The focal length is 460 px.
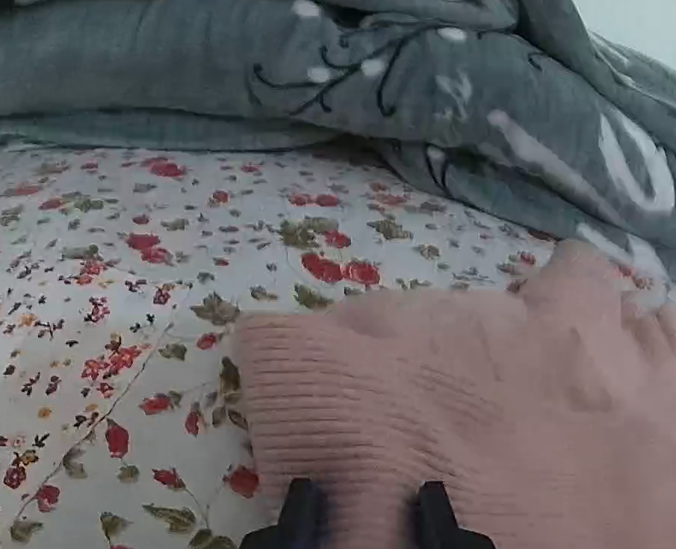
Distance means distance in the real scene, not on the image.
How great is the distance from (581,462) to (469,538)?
2.94 inches

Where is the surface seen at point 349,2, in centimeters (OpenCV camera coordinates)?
(0.5, -19.7, 28.8)

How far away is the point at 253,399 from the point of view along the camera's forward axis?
0.408 ft

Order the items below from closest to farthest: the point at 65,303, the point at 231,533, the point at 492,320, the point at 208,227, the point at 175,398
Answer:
1. the point at 231,533
2. the point at 175,398
3. the point at 65,303
4. the point at 492,320
5. the point at 208,227

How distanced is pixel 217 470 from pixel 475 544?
0.074m

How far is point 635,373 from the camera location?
7.34 inches

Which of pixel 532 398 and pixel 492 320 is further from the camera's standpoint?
pixel 492 320

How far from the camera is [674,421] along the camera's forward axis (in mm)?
165

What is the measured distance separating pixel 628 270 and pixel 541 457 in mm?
257

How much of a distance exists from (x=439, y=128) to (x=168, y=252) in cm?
20.1

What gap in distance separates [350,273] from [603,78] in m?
0.278

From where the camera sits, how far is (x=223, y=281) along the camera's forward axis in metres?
0.197

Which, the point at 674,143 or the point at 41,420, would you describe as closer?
the point at 41,420

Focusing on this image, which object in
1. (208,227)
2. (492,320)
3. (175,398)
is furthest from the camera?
(208,227)

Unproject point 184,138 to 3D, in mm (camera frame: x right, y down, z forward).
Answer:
(-116, -108, 328)

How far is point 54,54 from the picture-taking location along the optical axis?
0.852ft

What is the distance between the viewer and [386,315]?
173mm

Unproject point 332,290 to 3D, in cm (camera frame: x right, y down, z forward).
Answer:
(-0.2, 0.8, 21.4)

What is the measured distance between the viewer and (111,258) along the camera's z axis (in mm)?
196

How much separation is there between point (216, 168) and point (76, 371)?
0.206m

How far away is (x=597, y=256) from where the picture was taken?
226 mm

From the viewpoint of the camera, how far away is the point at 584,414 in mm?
152
